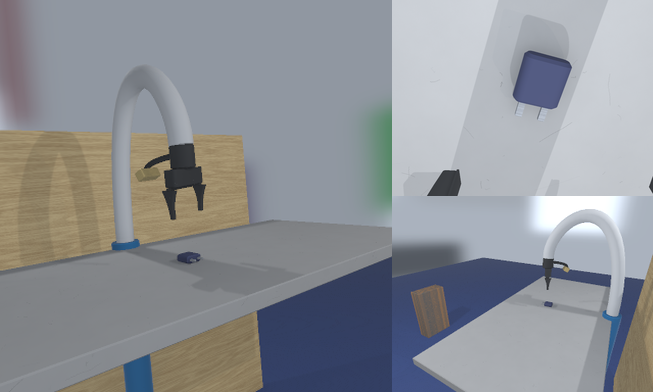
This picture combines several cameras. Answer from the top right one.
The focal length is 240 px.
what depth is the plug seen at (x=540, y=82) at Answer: About 20.0 cm from the camera.
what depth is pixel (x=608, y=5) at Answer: About 19.5 cm from the camera.
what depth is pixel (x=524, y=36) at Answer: About 20.2 cm from the camera.
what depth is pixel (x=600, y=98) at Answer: About 23.1 cm from the camera.
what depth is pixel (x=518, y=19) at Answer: About 19.6 cm from the camera.
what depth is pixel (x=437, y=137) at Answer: About 23.8 cm from the camera.
